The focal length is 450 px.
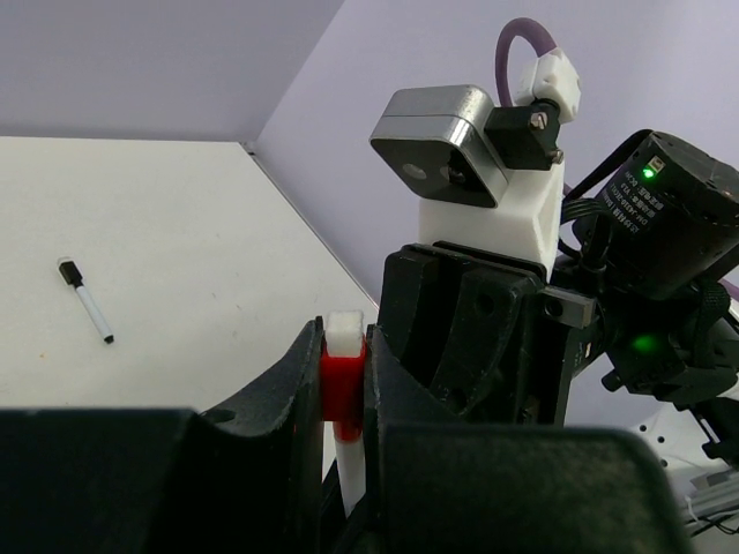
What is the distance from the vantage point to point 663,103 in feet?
2.001

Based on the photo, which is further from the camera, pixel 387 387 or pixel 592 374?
pixel 592 374

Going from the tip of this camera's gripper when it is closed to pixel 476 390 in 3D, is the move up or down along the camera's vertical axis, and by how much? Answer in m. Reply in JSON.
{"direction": "down", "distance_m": 0.019}

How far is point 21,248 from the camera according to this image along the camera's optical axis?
0.480m

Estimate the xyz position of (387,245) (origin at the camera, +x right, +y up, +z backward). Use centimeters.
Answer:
(3.7, 6.6, -86.2)

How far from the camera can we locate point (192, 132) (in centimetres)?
79.3

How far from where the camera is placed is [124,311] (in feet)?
1.675

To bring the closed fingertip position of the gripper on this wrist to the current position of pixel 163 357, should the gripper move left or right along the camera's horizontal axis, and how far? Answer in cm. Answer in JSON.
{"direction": "left", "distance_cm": 22.5}

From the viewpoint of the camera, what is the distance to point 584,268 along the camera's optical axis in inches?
8.06

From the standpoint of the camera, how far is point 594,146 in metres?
0.662

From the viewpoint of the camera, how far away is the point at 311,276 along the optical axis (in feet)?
2.535

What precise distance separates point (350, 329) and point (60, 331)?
455mm

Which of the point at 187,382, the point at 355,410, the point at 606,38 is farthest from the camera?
the point at 606,38

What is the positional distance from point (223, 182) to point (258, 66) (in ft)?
0.687

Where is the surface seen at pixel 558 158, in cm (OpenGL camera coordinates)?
(6.4, 4.1, -15.2)

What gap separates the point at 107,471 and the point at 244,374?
55.7 centimetres

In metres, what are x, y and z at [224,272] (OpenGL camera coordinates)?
(-0.206, 0.010, -0.648)

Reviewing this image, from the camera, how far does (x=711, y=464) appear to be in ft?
1.333

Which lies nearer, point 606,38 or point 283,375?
point 283,375

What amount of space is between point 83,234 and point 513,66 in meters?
0.646

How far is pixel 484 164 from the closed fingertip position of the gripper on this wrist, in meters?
0.072

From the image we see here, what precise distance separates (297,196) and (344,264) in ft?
0.572

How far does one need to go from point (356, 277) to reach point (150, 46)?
0.511 m

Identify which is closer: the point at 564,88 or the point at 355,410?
the point at 355,410

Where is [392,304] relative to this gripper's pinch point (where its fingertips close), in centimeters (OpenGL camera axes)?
(1.5, 0.8, -2.4)

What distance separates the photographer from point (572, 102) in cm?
15.0

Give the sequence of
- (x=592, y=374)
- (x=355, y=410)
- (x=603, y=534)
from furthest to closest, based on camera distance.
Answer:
(x=592, y=374) > (x=355, y=410) > (x=603, y=534)
